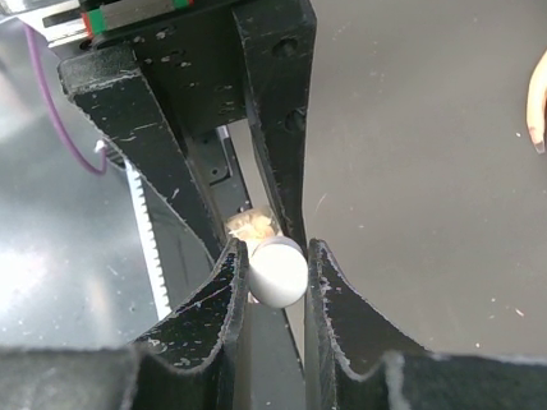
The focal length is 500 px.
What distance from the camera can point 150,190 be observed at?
1.896ft

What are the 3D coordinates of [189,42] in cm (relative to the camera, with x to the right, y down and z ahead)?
(-2.5, -4.8, 14.7)

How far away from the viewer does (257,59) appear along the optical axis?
0.141 m

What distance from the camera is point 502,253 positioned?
47.2cm

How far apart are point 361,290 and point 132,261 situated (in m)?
0.252

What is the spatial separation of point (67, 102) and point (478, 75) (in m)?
0.499

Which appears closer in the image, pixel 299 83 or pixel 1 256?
pixel 299 83

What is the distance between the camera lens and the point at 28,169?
630 mm

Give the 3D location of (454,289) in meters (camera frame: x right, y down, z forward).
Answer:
(0.173, 0.080, 0.475)

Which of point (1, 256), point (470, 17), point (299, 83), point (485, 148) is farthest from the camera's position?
point (1, 256)

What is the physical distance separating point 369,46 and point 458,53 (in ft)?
0.322

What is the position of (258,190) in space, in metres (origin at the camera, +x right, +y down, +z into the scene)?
(-0.016, -0.016, 0.552)

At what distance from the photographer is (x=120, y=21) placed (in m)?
0.133

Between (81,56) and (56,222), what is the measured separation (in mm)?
513

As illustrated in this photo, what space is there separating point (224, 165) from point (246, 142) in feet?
0.122

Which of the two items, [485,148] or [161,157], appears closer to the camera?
[161,157]

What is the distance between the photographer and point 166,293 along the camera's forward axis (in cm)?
54.0

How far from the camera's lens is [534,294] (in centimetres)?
45.6

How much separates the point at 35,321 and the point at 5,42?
393 millimetres

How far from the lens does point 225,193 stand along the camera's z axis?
1.829 ft

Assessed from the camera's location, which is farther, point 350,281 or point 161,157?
point 350,281

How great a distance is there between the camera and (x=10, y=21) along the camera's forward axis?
70.8 centimetres

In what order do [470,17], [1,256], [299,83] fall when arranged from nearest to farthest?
1. [299,83]
2. [470,17]
3. [1,256]
